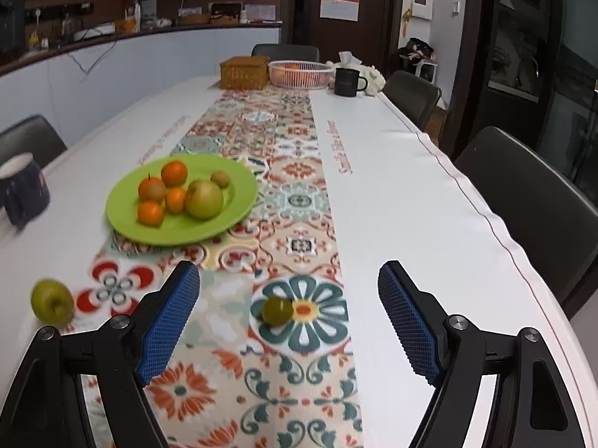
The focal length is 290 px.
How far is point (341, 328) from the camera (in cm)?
23.5
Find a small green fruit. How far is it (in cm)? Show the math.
Pixel: (277, 309)
Endpoints: (260, 311), (293, 311)
Span in the image = 293 - 260 = 33 px
Actual span ≈ 2.8 cm
Depth = focal length × actual span / span in the image = 290 × 2.8 / 33 = 24.6 cm
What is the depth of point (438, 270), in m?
0.30
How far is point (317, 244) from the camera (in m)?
0.33
